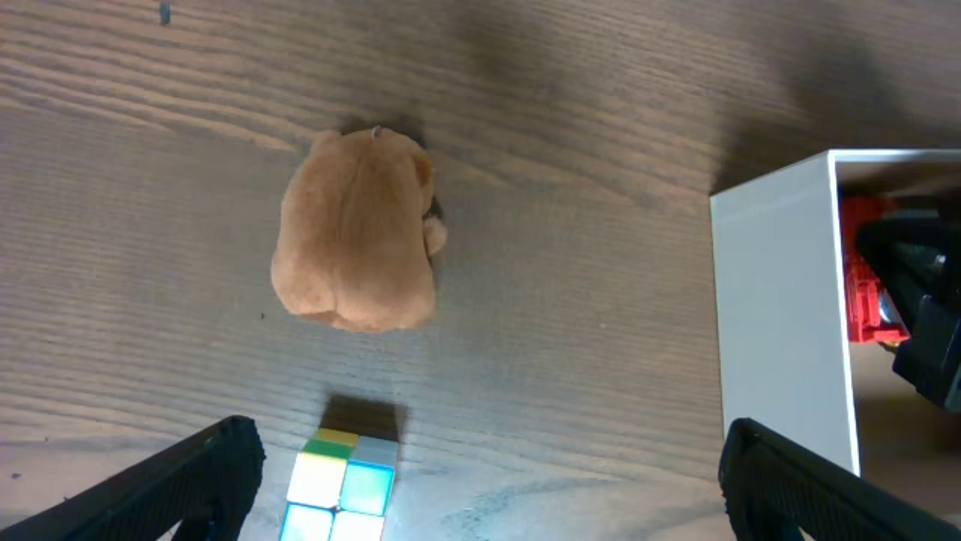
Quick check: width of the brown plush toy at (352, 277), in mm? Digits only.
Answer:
94
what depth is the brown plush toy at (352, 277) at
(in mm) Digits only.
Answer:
228
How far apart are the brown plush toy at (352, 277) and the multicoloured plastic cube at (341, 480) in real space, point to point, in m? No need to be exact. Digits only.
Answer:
0.11
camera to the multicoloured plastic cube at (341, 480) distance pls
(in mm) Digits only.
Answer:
252
